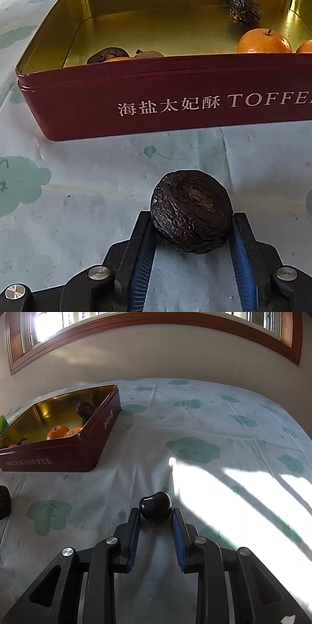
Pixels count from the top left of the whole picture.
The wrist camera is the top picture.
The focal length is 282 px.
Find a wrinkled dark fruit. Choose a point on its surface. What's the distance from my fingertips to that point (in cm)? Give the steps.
Where the fingertips would meet: at (190, 219), depth ≈ 13.1 cm
Wrinkled dark fruit: at (191, 218), depth ≈ 10.5 cm
Forward = object depth - fingertip depth = 10.5 - 13.1 = -2.6 cm
Right of the fingertips ≈ 0.0 cm
Down from the fingertips ≈ -0.7 cm
Straight-line distance = √(forward² + right² + down²) = √((-2.6)² + 0.0² + (-0.7)²) = 2.7 cm
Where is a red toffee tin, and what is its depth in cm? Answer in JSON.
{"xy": [204, 105], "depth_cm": 15.6}
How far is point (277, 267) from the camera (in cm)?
8.3
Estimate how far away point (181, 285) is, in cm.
11.3
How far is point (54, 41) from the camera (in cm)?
19.1
